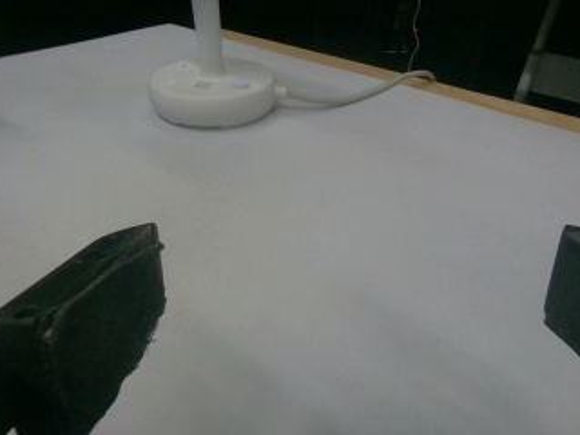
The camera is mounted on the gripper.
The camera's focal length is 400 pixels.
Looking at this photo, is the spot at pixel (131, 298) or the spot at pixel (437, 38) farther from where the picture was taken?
The spot at pixel (437, 38)
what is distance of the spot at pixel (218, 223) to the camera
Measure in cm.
Approx. 24.7 cm
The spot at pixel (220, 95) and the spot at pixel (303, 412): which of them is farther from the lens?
The spot at pixel (220, 95)
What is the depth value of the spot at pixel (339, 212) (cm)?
Approx. 25.5 cm
